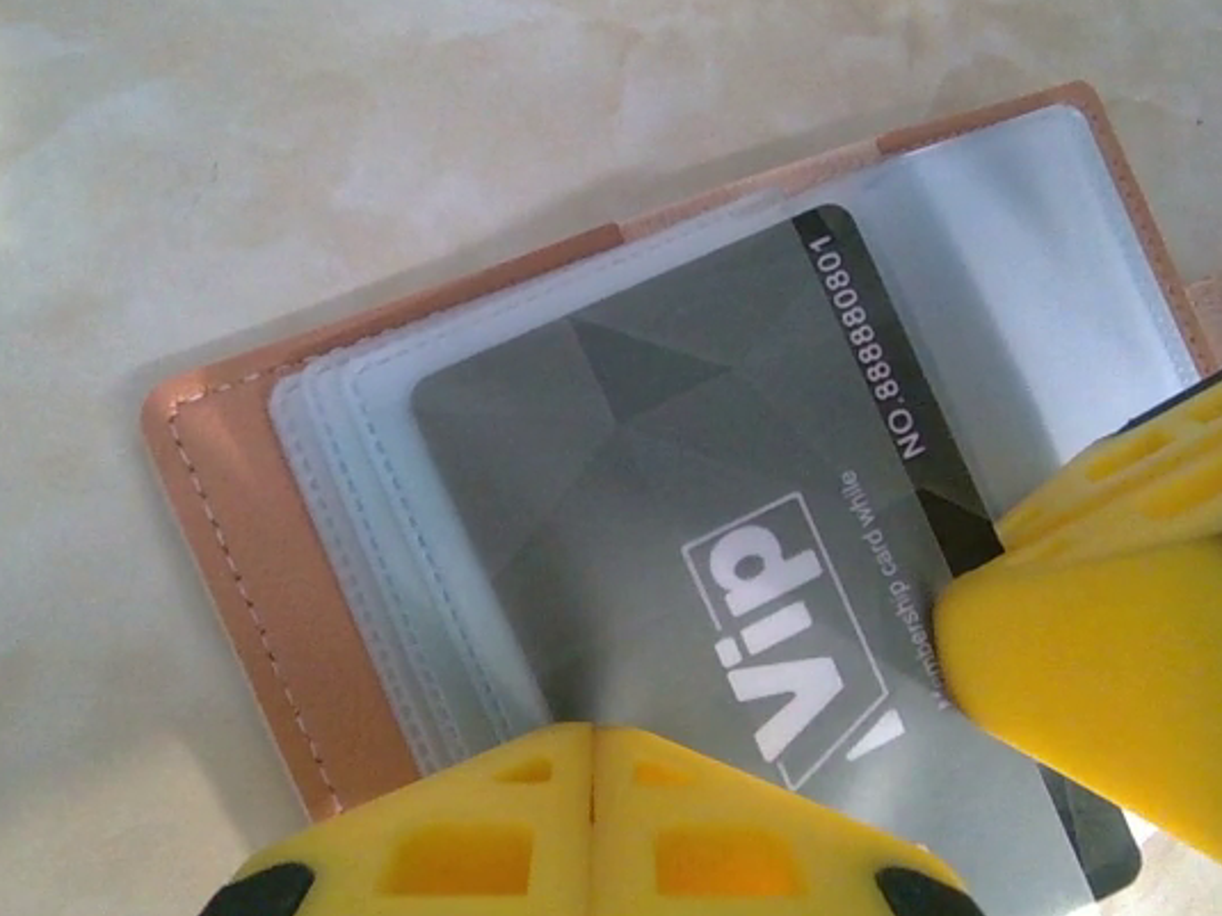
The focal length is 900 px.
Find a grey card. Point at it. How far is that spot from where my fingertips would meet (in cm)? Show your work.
Where the fingertips would meet: pixel (593, 774), depth ≈ 9.4 cm
Grey card: pixel (709, 483), depth ≈ 9.7 cm
Forward = object depth − fingertip depth = 9.7 − 9.4 = 0.3 cm
Right of the fingertips ≈ 1.3 cm
Down from the fingertips ≈ -3.0 cm
Total distance = √(forward² + right² + down²) = √(0.3² + 1.3² + (-3.0)²) = 3.3 cm
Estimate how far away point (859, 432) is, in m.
0.100
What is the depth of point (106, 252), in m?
0.096
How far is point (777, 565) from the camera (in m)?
0.098
